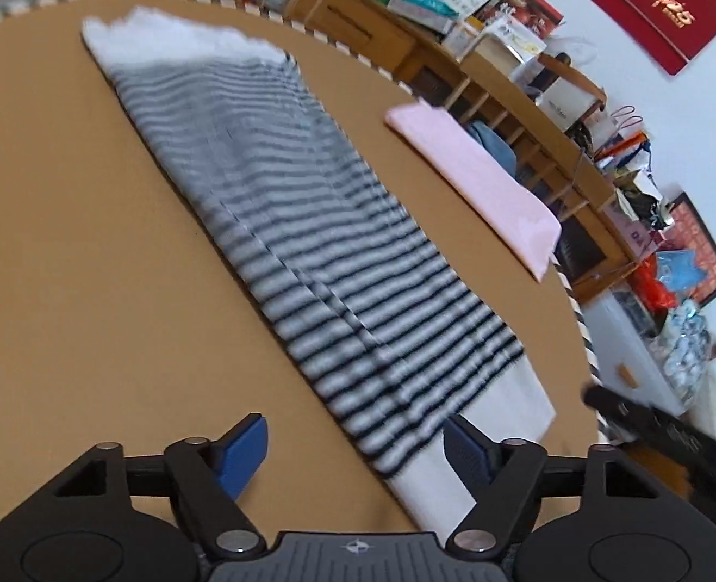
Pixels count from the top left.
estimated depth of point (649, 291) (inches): 36.2
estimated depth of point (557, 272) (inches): 21.4
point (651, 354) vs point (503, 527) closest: point (503, 527)
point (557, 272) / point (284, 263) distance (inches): 17.9
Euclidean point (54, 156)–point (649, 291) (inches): 48.8
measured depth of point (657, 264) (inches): 37.9
